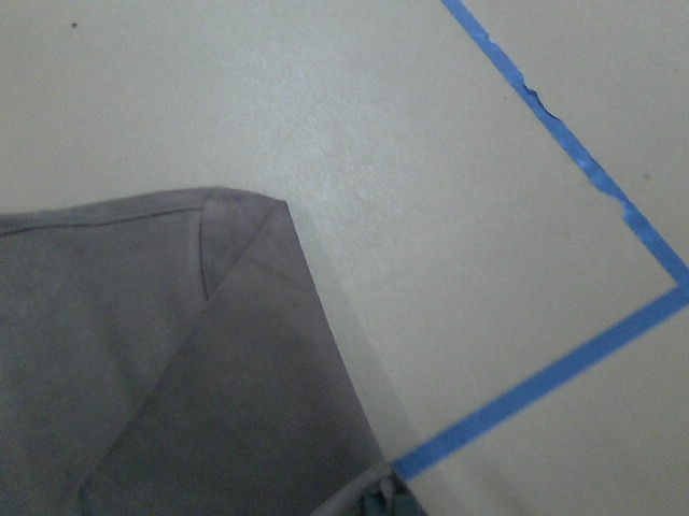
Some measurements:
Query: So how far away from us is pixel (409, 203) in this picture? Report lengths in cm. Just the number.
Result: 25.2
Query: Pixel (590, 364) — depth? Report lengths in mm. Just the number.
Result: 216
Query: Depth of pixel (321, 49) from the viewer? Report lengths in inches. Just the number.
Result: 11.6
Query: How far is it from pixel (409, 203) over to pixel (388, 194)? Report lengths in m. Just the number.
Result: 0.012
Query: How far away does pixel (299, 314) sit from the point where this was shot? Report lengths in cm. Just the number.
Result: 23.0
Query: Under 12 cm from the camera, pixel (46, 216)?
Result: Nope
